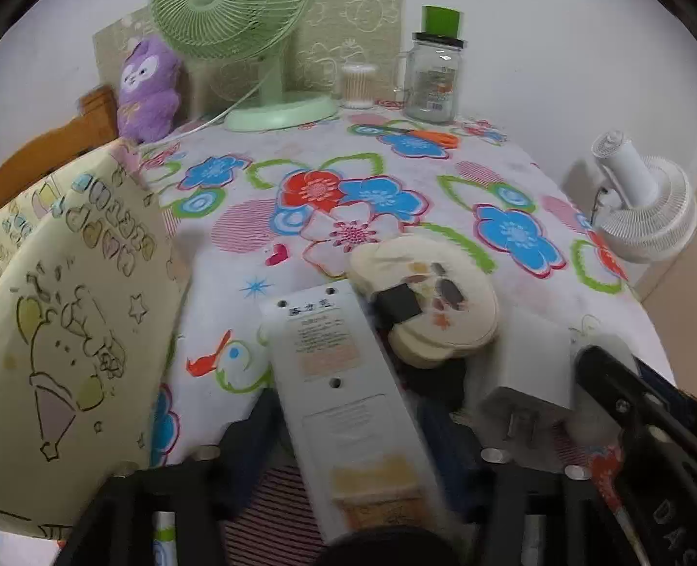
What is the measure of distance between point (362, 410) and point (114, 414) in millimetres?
95

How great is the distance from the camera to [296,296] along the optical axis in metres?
0.134

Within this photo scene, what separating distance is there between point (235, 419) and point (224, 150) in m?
0.309

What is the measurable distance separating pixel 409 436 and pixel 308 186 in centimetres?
20.4

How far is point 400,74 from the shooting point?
44.0 centimetres

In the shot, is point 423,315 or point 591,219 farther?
point 591,219

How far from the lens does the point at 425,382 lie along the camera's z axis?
12.2cm

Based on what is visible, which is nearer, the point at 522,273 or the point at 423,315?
the point at 423,315

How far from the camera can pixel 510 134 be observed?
1.665ft

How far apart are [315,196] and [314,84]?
374 millimetres

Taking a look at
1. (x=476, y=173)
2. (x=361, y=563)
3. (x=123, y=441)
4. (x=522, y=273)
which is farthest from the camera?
(x=476, y=173)

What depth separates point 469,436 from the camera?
8.1cm

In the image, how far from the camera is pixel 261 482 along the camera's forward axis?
0.094 m

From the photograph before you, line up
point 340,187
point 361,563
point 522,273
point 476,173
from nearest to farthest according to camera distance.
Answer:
point 361,563 → point 522,273 → point 340,187 → point 476,173

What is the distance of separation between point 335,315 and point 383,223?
0.099 meters

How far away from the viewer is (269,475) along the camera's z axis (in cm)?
9.7

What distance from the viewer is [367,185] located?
24.0 cm

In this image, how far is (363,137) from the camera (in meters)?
0.323

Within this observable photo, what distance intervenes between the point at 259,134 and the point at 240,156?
75 millimetres

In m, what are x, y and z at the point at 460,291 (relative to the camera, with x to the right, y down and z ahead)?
(0.055, 0.003, 0.140)

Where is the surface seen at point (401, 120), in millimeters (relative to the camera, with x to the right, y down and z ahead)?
(74, -235, 381)

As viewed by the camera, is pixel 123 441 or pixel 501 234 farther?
pixel 501 234

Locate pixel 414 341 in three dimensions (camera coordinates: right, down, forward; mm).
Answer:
(28, 24, 121)
